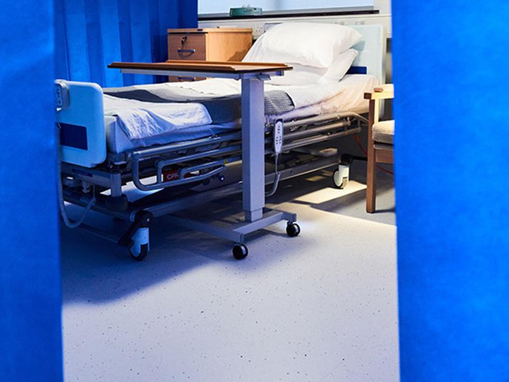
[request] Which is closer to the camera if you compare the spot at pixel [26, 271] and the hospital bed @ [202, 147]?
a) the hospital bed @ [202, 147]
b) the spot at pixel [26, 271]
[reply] b
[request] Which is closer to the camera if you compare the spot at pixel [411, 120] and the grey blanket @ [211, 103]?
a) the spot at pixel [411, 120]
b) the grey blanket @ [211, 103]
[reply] a
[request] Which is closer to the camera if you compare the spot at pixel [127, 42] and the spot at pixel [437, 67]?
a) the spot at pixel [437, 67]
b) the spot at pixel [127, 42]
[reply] a
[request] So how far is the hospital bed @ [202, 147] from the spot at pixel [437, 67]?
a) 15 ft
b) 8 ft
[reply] b
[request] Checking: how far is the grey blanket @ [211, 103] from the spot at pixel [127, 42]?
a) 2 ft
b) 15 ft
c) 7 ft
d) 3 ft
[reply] c
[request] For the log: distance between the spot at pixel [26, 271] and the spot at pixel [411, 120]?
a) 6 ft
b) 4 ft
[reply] b
